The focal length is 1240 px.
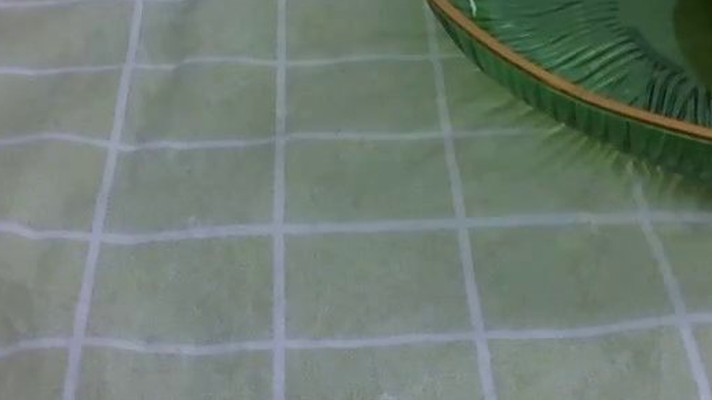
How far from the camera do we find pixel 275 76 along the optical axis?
37.7 centimetres

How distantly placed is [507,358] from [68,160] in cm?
13.9

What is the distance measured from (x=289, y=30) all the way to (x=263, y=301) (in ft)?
0.397

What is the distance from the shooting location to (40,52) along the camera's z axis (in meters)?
0.388

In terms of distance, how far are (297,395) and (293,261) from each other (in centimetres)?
4.4

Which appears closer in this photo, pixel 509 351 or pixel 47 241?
pixel 509 351

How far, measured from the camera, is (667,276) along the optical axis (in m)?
0.307

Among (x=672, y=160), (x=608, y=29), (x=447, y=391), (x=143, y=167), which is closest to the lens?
(x=447, y=391)

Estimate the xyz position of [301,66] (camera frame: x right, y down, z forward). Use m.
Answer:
(-0.017, -0.041, 0.381)

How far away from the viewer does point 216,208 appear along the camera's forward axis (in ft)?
1.086

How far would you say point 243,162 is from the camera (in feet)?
1.132

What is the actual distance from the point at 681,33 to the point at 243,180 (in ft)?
0.485

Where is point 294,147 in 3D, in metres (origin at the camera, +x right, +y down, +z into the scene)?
(-0.017, -0.015, 0.350)

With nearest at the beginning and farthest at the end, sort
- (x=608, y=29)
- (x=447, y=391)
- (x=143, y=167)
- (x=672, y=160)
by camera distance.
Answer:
1. (x=447, y=391)
2. (x=672, y=160)
3. (x=143, y=167)
4. (x=608, y=29)

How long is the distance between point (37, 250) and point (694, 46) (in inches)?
8.10

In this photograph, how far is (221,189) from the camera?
0.337 m

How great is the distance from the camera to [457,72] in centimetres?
37.7

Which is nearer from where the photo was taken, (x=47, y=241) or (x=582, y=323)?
(x=582, y=323)

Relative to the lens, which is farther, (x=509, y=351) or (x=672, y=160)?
(x=672, y=160)

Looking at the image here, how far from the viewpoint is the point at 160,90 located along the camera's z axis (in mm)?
373

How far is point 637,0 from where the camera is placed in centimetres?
40.4

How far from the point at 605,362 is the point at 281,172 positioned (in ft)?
0.347

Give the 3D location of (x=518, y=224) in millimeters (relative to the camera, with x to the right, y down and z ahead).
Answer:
(42, 6, 324)
